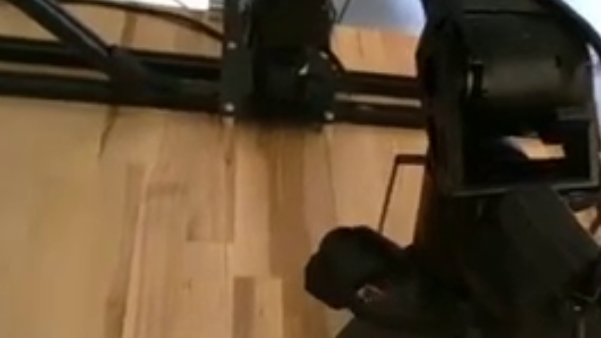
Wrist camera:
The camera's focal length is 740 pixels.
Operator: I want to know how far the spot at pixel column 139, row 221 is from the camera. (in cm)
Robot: Its depth is about 75.6 centimetres.
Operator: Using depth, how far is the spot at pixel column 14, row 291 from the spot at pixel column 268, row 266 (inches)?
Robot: approx 8.4 inches
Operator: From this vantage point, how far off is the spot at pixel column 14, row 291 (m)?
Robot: Roughly 0.687 metres.
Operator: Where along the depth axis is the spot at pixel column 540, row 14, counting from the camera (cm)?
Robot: It's roughly 34.8 centimetres from the lens.
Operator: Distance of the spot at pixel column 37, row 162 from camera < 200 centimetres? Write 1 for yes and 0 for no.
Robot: 1
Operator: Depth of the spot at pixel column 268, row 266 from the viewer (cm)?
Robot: Roughly 72.7 centimetres from the viewpoint.
